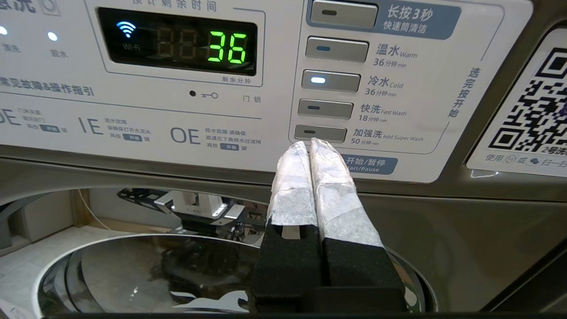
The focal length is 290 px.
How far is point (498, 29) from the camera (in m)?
0.12
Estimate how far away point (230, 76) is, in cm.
13.0
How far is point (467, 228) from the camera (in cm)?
18.5
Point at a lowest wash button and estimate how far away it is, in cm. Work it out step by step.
Position in the image: (319, 133)
Endpoints: (295, 131), (345, 136)
Apparent span = sqrt((345 - 295)^2 + (136 - 131)^2) = 50 px
True span ≈ 2.6 cm
Distance = focal length * true span / apparent span = 290 * 2.6 / 50 = 15.1 cm
